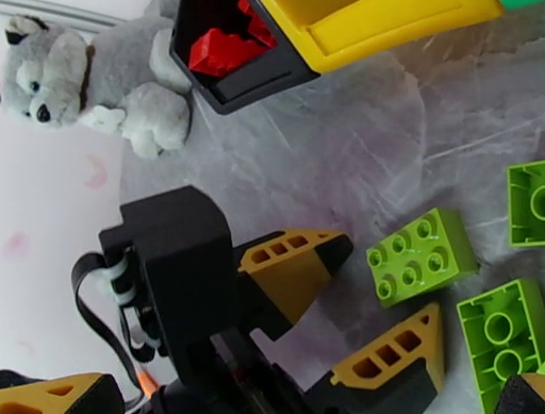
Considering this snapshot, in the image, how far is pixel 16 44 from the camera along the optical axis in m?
0.37

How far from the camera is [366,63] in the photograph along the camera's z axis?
0.26 metres

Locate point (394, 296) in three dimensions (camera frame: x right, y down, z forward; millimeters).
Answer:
(57, 43, 206)

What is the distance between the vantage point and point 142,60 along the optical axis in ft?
1.44

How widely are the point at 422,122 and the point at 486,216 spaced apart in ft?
0.21

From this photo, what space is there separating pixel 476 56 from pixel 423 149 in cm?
5.6

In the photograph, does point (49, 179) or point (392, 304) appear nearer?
point (392, 304)

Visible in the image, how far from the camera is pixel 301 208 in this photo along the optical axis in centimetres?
30.1

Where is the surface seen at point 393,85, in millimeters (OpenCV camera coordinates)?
(68, -68, 241)

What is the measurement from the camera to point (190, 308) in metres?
0.15

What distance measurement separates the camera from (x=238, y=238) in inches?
14.35

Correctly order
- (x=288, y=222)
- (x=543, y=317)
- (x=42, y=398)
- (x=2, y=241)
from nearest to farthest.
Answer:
(x=42, y=398) < (x=543, y=317) < (x=288, y=222) < (x=2, y=241)

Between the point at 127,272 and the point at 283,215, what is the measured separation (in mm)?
147

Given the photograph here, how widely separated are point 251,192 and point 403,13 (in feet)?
0.65

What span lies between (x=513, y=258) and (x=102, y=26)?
773 mm

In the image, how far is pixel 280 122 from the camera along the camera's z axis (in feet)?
1.08

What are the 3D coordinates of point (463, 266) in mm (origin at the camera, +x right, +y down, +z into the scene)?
(82, 26, 180)

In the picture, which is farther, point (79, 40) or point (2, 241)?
point (2, 241)

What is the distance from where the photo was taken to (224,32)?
34.4 centimetres

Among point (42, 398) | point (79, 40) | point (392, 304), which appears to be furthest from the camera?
point (79, 40)

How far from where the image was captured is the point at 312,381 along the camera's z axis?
27.6 cm

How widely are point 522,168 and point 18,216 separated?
718mm

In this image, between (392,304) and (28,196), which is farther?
(28,196)
